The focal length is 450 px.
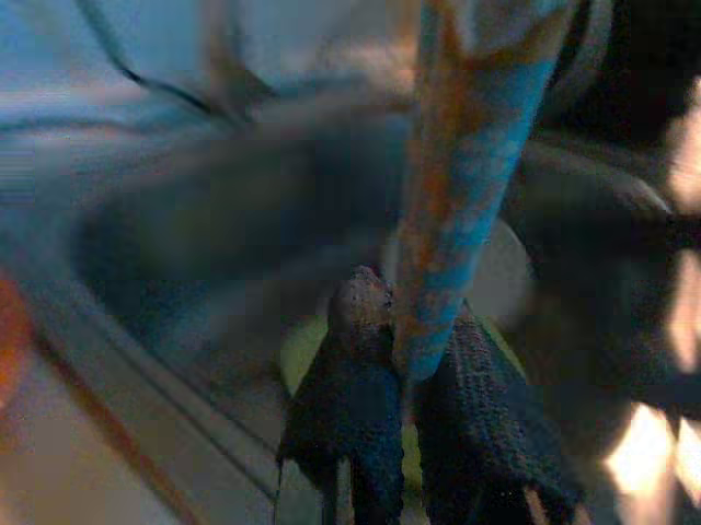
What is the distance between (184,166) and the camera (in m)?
0.37

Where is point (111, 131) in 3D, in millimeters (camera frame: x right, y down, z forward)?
(-211, -120, 386)

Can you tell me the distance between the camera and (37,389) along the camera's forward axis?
0.18 meters

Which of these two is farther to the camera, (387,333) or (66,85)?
(66,85)

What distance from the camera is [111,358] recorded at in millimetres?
203

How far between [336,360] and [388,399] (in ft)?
0.03

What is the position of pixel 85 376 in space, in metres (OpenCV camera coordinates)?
(-0.116, 0.048, 0.193)

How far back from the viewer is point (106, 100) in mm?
380

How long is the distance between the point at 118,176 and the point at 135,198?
2.5 centimetres

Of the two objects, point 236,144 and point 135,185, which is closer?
point 135,185

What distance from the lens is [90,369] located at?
0.644 ft

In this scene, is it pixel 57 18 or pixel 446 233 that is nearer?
pixel 446 233

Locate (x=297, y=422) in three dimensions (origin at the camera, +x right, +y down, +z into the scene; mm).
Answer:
(-8, 22, 62)

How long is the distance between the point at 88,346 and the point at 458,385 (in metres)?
0.20

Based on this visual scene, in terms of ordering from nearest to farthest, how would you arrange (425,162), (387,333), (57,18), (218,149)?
(425,162)
(387,333)
(57,18)
(218,149)

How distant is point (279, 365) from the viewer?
1.389 ft

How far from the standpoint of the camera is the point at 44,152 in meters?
0.35

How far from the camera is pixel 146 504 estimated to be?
0.15m

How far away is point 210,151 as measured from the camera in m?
0.40

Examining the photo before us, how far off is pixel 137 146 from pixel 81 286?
18.9 centimetres

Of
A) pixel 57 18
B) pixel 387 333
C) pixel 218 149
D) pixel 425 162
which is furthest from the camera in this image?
pixel 218 149

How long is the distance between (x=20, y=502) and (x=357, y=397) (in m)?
0.16

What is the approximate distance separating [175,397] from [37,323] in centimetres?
8.5
